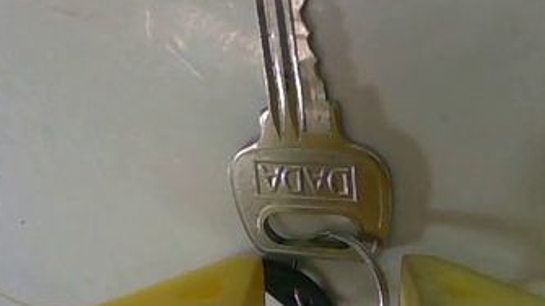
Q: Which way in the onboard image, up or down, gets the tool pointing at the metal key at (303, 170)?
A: Pointing the TCP at the metal key at (303, 170) means moving it in the image up.
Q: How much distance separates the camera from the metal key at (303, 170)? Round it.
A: The depth of the metal key at (303, 170) is 4 inches.
